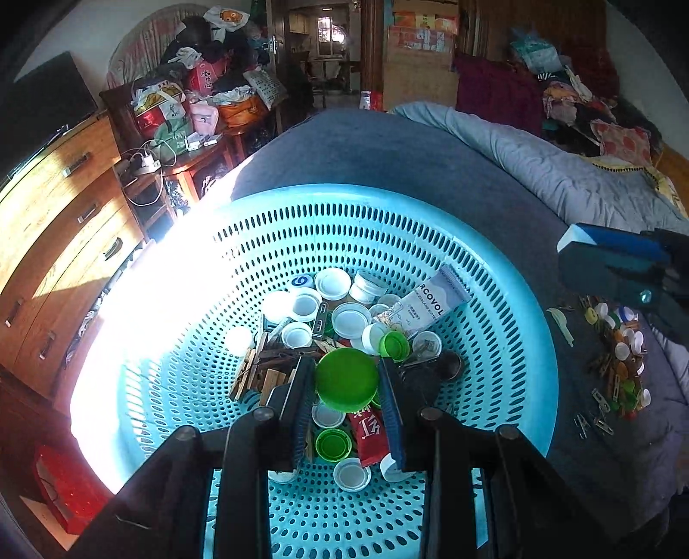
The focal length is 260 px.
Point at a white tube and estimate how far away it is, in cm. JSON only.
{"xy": [426, 308], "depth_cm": 25.5}
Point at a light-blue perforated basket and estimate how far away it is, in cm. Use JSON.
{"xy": [508, 310], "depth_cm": 19.5}
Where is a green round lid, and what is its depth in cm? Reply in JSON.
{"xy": [347, 383], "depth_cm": 11.1}
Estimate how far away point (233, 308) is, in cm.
28.1
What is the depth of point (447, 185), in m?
0.533
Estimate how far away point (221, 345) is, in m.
0.258
